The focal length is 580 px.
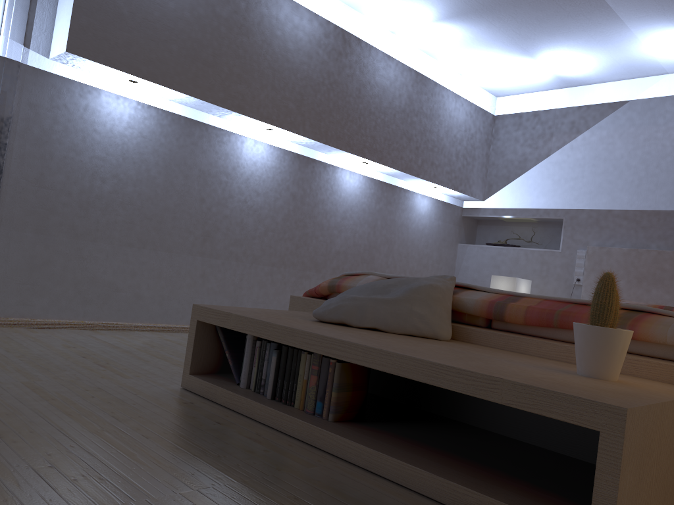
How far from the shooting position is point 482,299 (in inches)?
83.8

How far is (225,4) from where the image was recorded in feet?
11.2

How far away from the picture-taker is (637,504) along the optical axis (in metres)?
1.13

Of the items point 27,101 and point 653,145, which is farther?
point 653,145

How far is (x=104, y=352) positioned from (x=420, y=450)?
1.65 meters

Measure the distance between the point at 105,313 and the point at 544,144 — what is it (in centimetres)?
390

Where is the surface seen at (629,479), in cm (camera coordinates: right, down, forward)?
(55, 42, 109)

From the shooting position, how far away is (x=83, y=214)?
10.3 ft

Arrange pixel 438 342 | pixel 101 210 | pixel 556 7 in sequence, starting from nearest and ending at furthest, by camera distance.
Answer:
pixel 438 342 < pixel 101 210 < pixel 556 7

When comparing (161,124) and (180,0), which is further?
(161,124)

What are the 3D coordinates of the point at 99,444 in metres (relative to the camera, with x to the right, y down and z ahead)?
(-0.57, 0.46, 1.39)

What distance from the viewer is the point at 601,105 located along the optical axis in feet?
16.0

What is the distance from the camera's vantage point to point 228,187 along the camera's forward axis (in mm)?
3781

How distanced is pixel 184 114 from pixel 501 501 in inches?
117

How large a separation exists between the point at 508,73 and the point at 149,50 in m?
3.11

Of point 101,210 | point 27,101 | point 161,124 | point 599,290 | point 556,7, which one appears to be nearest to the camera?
point 599,290

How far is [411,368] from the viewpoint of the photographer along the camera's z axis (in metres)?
1.40

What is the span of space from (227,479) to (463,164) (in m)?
4.41

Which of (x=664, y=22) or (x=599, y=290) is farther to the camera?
(x=664, y=22)

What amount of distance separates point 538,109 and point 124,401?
461 centimetres

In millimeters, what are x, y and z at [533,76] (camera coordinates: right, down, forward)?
(1667, -1494, 4952)

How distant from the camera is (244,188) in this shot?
387 centimetres

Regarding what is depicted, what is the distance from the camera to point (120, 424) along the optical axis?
5.15ft
